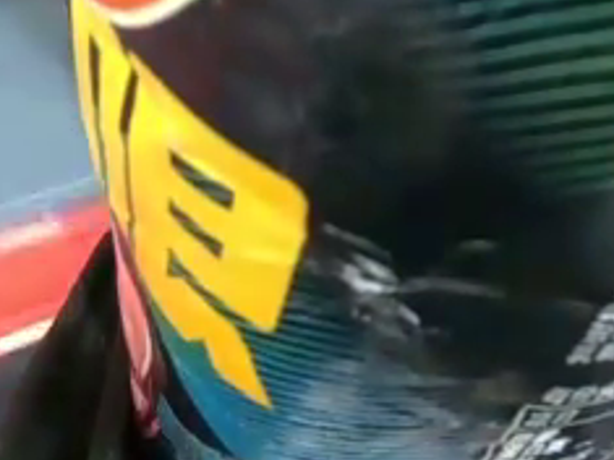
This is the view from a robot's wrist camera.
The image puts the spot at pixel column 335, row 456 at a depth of 69 mm.
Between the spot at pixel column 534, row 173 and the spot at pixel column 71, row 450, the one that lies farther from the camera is the spot at pixel column 71, row 450.
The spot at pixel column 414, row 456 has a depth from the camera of 69 mm.
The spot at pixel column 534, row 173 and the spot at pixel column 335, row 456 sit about 33 mm from each other.
